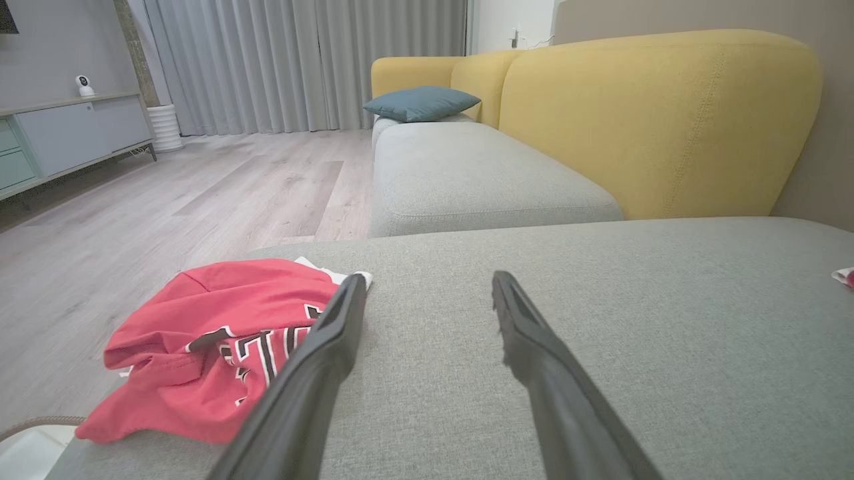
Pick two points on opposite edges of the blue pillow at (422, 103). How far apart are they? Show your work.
Physical span ≈ 63.6 cm
Opposite edges: (364, 106), (478, 102)
Span in the image = √((478 - 364)² + (106 - 102)²) = 114 px
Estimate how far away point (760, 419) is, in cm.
22.5
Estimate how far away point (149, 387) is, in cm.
21.4
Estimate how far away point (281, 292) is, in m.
0.262
